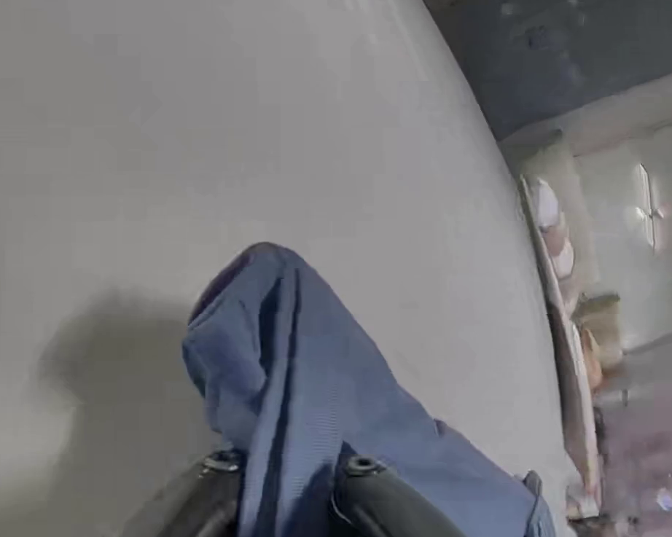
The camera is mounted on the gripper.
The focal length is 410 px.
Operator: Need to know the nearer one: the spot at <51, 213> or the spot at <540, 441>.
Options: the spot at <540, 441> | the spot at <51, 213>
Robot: the spot at <51, 213>
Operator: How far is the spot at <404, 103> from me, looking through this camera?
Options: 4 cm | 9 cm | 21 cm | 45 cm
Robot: 45 cm
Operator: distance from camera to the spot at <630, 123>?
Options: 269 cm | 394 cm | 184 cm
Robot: 269 cm
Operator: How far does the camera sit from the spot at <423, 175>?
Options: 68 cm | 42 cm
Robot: 42 cm
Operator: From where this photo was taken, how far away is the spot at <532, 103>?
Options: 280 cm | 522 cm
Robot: 280 cm
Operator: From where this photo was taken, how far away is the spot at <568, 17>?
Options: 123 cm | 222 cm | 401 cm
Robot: 222 cm
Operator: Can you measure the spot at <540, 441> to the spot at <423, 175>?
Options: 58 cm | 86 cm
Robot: 58 cm
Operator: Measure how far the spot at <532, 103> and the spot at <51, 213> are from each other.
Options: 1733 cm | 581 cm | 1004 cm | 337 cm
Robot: 337 cm
